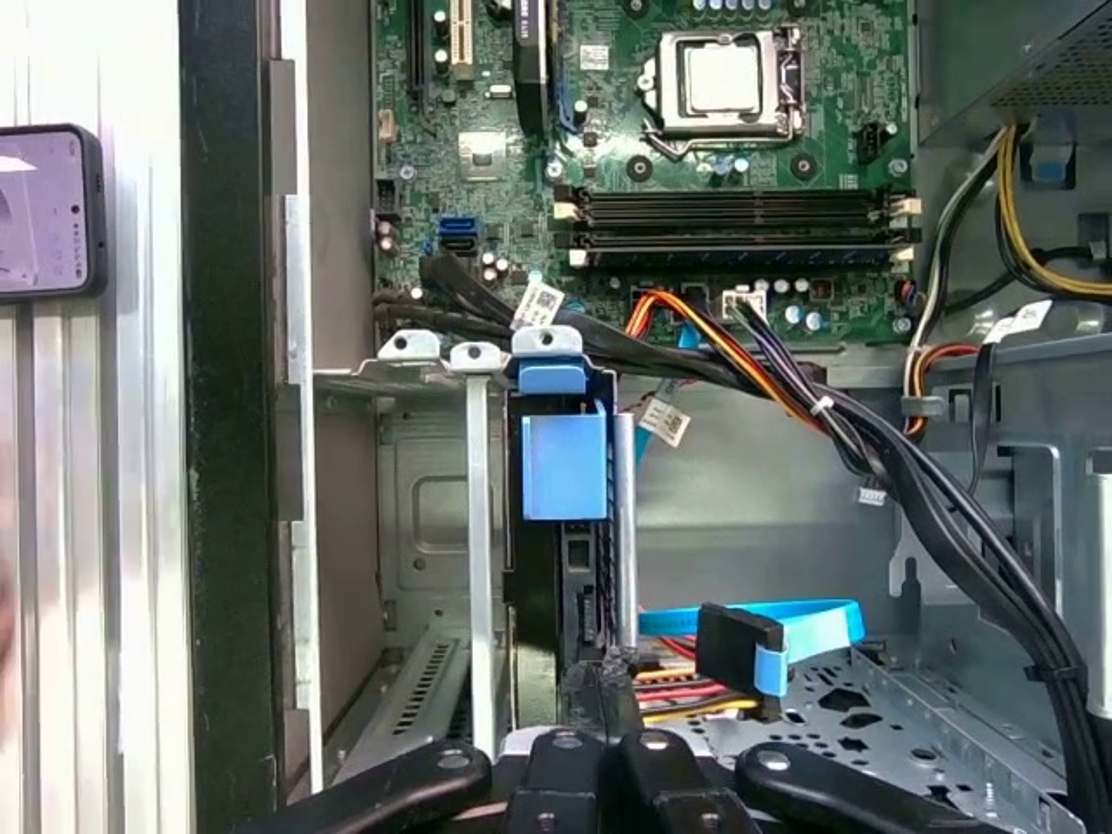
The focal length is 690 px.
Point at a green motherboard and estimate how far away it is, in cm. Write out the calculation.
Location: (454, 148)
Opposite edges: (376, 173), (911, 173)
Apparent size = 911 - 376 = 535 px
True size: about 24.3 cm
Depth = focal length * true size / apparent size = 690 * 24.3 / 535 = 31.3 cm
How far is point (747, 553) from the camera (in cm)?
33.0
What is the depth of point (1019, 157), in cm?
32.3
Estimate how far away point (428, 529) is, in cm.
32.4
